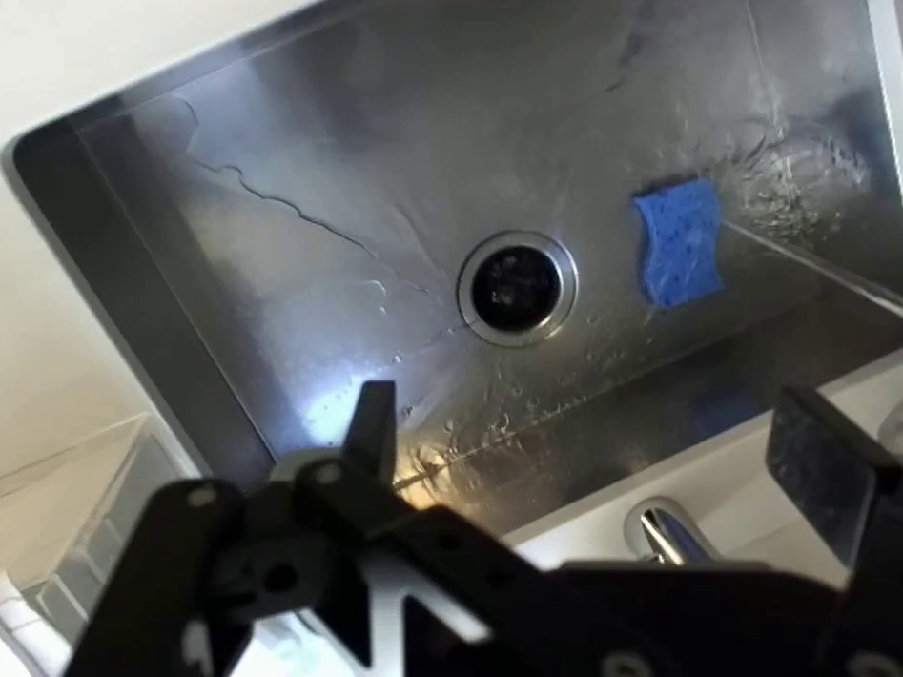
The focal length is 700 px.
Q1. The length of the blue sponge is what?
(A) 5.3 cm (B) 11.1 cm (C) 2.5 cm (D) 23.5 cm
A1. (B)

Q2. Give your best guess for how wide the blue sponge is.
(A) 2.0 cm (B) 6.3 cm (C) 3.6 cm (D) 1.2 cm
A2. (B)

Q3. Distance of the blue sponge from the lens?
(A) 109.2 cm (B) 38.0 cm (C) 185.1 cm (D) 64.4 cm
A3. (D)

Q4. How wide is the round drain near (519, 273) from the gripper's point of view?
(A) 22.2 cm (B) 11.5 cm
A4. (B)

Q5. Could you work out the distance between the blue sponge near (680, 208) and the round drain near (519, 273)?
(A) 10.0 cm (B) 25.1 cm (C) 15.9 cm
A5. (C)

